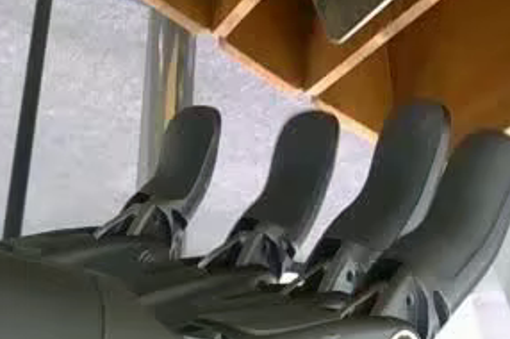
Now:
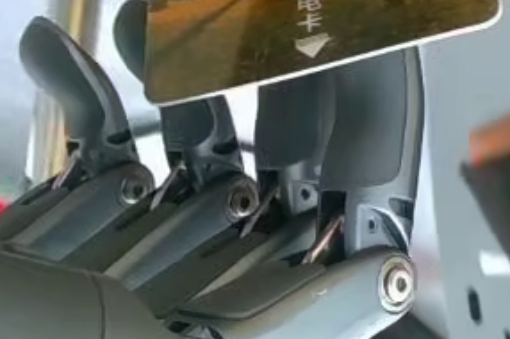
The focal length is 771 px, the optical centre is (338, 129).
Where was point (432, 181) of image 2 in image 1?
out of view
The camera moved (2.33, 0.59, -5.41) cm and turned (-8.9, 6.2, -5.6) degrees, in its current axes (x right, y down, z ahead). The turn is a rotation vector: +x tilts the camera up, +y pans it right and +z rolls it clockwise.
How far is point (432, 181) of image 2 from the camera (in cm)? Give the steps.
Match in image 1: out of view, so can't triangulate
Depth: about 109.7 cm
